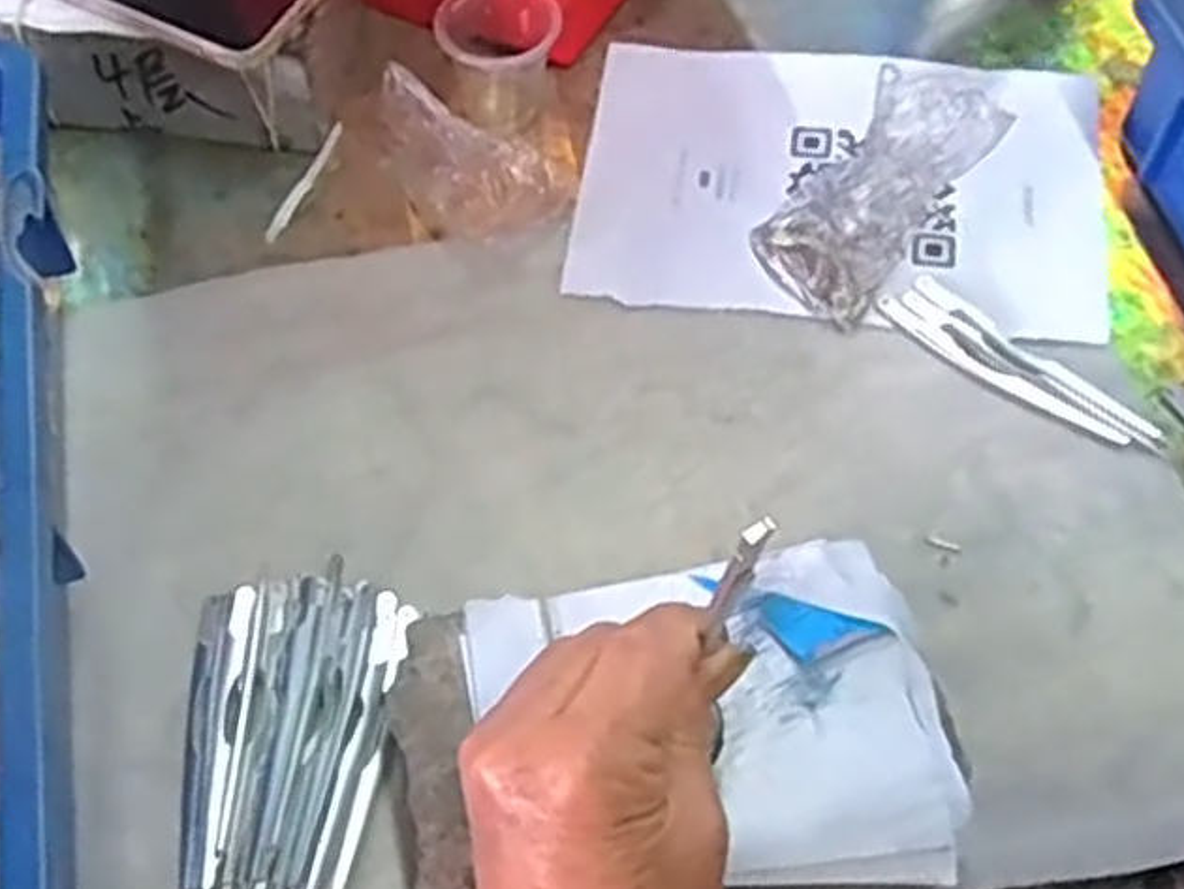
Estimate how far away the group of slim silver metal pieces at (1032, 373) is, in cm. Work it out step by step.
Edges: (900, 287), (1157, 453)
Physical span ≈ 11.8 cm
Span in pixels = sqrt((1157 - 900)^2 + (453 - 287)^2) = 306 px
Focal length ≈ 1250 px
Depth = focal length * physical span / span in pixels = 1250 * 11.8 / 306 = 48.2 cm
